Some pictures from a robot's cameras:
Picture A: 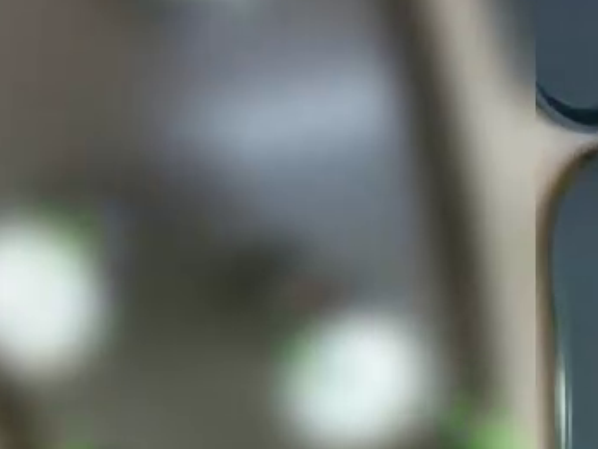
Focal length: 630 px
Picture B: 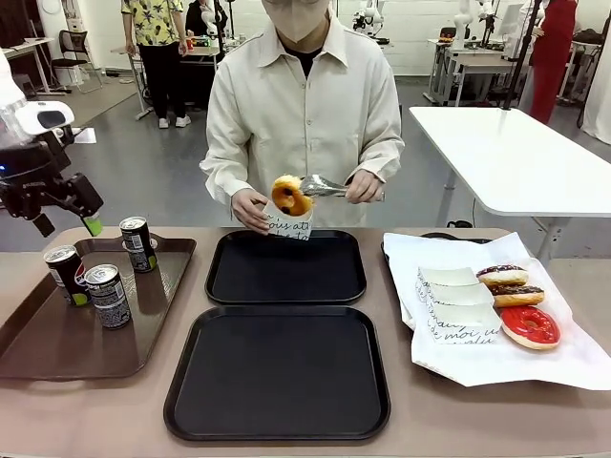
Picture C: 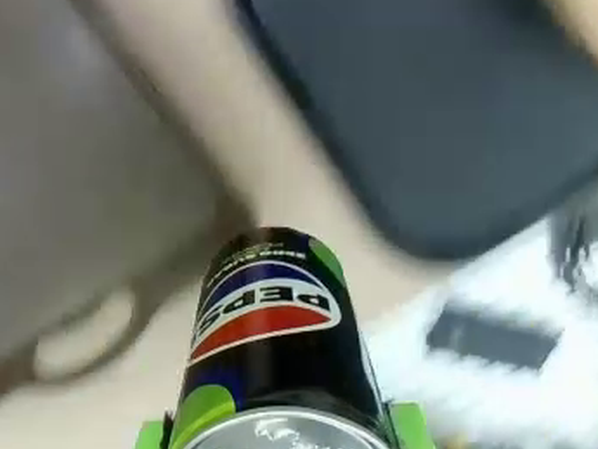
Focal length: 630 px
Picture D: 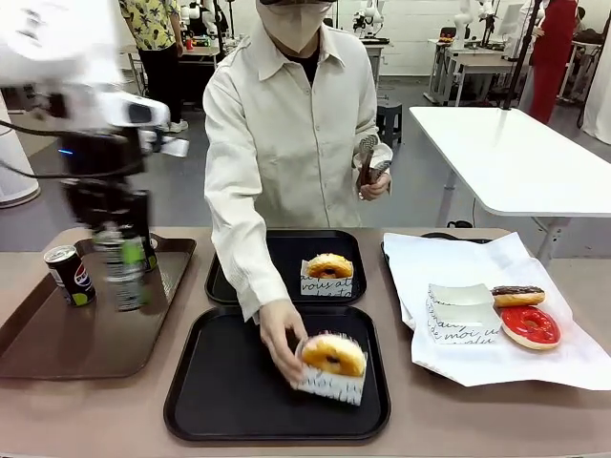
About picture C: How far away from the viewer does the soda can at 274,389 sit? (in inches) 5.2 inches.
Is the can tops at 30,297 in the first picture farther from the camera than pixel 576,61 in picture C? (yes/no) No.
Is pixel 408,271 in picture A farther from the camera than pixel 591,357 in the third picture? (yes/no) No.
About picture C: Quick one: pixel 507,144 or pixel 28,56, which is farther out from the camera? Pixel 507,144.
